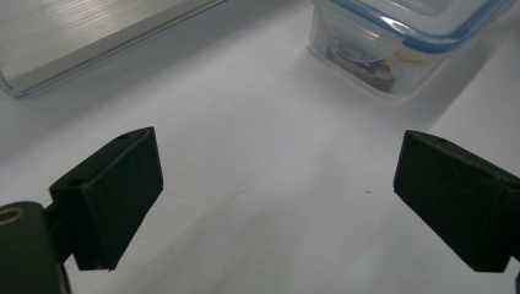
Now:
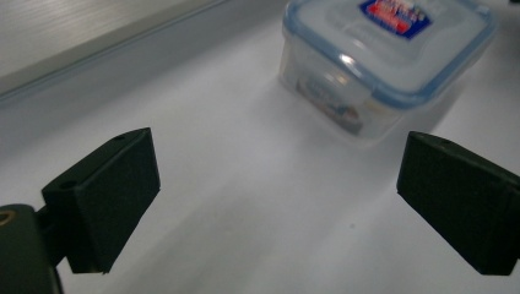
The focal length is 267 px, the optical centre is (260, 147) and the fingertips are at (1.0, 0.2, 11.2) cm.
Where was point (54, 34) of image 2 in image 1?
[90, 27]
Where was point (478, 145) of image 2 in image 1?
out of view
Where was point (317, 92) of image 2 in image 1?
[347, 54]
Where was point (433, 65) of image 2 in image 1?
[467, 10]
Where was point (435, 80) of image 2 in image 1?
[469, 22]
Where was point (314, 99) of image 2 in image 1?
[344, 63]
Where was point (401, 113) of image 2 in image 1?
[433, 58]
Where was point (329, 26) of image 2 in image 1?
out of view
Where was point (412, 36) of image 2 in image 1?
out of view
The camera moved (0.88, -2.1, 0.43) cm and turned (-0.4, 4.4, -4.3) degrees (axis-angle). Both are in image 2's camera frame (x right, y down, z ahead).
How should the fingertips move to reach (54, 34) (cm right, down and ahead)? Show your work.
In image 1: (90, 27)
Lens distortion: small
With the camera's turn undone = (90, 27) rotated by (0.4, -4.4, 4.3) degrees = (69, 4)
Parallax in y = 4 - 34 = -30 px
Pixels from centre = 4 - 147 = -143 px
Depth = (focal length × move down - pixels from centre × move ahead) / parallax = (267 × (-2.1) - (-143) × 0.43) / (-30) = (-560.7 - (-61.49)) / (-30) = -499.21 / (-30) = 16.6 cm
Right of the camera = (x - centre x) × depth / focal length = (54 - 260) × 16.6 / 267 = -12.8 cm
Down from the camera = (y - centre y) × depth / focal length = (34 - 147) × 16.6 / 267 = -7.0 cm
From the fingertips = (right, down, depth) - fingertips = (-12.8, -7.0, 16.6) - (1.0, 0.2, 11.2) = (-13.8, -7.2, 5.4) cm
Between the fingers? no
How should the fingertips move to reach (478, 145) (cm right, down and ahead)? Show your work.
In image 1: out of view, so can't triangulate
Estimated depth ≈ 18.0 cm
Right of the camera ≈ 14.9 cm
Down from the camera ≈ -0.1 cm
From the fingertips = (right, down, depth) - fingertips = (14.9, -0.1, 18.0) - (1.0, 0.2, 11.2) = (13.9, -0.3, 6.8) cm
Between the fingers? no
